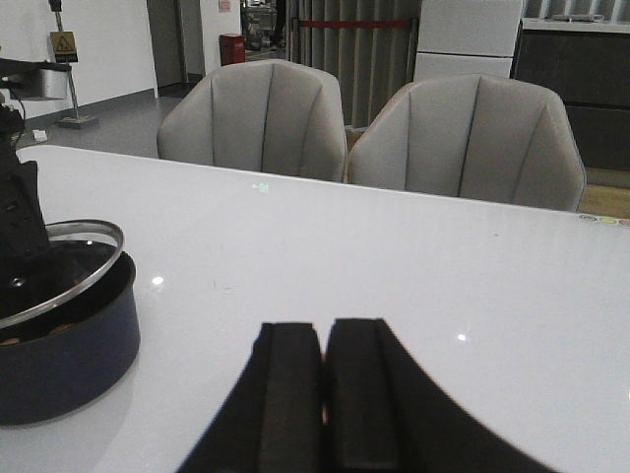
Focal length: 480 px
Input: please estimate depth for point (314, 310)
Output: Approximately 538 millimeters
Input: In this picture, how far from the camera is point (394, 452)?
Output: Approximately 76 millimeters
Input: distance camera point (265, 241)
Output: Approximately 689 millimeters
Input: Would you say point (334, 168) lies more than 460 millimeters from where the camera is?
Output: Yes
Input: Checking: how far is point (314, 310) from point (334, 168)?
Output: Approximately 598 millimeters
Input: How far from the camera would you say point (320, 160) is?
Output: Approximately 1123 millimeters
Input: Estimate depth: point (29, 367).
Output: Approximately 360 millimeters
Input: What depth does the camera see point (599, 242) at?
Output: Approximately 697 millimeters
